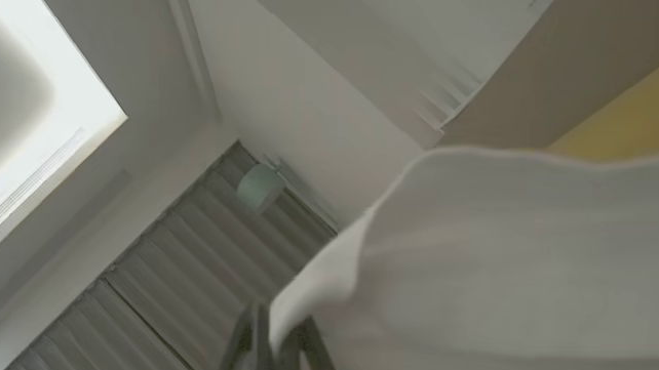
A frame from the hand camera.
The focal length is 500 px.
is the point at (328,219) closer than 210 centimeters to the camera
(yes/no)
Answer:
No.
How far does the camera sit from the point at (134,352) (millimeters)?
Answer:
3315 millimeters.
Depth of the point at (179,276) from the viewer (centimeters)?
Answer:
351.9 centimeters.
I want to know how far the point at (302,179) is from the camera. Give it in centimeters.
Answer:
328.6 centimeters.
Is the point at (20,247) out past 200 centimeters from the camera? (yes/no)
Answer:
Yes.
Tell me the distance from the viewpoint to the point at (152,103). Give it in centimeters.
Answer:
312.3 centimeters.
